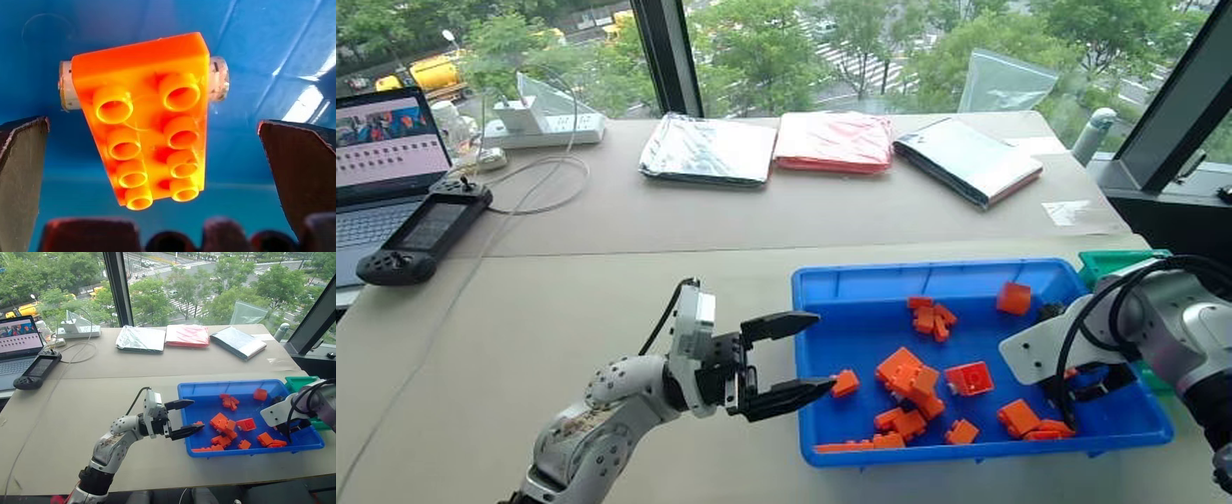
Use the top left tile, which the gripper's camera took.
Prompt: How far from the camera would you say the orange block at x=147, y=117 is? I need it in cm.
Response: 9.3 centimeters

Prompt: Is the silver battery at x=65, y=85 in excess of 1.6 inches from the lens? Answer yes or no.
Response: yes

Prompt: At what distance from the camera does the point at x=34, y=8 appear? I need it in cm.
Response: 8.8 centimeters

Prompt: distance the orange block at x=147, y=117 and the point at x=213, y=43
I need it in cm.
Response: 3.6 centimeters

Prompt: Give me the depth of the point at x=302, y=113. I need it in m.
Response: 0.142 meters

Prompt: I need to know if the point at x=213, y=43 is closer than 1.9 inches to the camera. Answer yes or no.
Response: no

